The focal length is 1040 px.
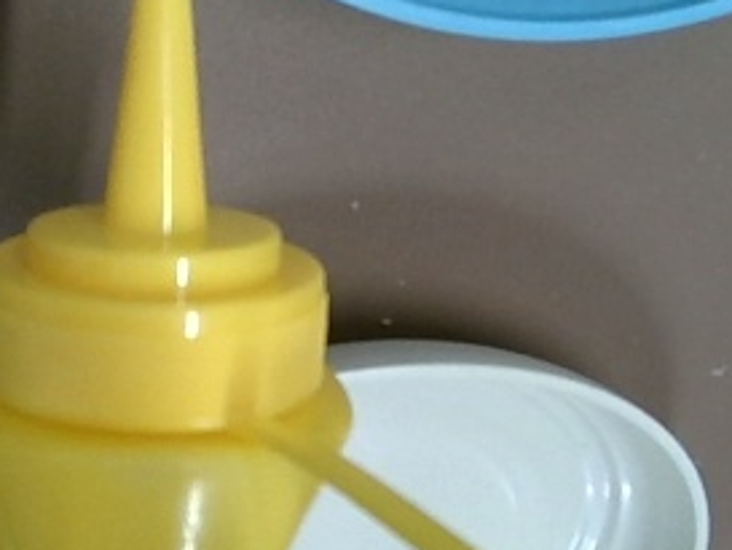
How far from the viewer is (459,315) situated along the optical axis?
9.37 inches

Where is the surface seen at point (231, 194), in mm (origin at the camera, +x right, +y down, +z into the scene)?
(-26, -16, 200)

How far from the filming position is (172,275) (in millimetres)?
108

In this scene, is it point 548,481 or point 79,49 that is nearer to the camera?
point 79,49

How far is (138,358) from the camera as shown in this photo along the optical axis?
104 millimetres

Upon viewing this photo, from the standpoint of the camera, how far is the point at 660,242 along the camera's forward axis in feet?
0.801

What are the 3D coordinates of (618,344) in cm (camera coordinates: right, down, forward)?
(6.0, 1.7, 26.2)

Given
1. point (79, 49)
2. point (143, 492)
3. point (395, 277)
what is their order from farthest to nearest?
point (395, 277) > point (79, 49) > point (143, 492)

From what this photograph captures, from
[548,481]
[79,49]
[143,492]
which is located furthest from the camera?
[548,481]

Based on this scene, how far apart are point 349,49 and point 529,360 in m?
0.076

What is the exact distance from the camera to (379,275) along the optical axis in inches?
8.78

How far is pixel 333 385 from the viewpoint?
124mm

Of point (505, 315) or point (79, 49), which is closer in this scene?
point (79, 49)

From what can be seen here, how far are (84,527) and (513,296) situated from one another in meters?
0.153

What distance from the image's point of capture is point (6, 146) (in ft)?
0.591

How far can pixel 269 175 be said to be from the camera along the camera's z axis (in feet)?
0.656

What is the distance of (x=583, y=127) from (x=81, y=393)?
141mm

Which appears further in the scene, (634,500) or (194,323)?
(634,500)

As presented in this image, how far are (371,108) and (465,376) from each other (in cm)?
5.6

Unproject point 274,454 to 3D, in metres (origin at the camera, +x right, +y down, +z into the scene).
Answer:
(-0.010, 0.019, 0.109)

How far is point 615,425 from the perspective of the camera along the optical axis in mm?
242

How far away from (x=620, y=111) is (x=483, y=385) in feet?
0.211
